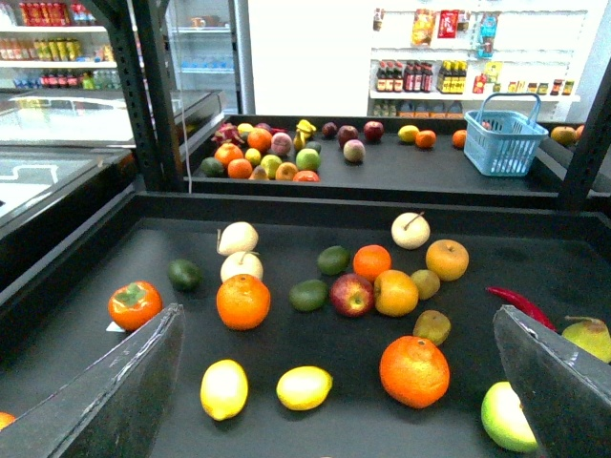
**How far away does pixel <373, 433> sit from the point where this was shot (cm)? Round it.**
52

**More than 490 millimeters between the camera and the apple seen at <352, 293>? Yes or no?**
Yes.

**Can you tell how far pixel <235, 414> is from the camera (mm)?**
543

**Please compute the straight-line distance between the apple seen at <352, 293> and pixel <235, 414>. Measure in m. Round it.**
0.29

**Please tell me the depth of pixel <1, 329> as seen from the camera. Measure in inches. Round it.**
25

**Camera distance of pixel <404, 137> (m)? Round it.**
1.62

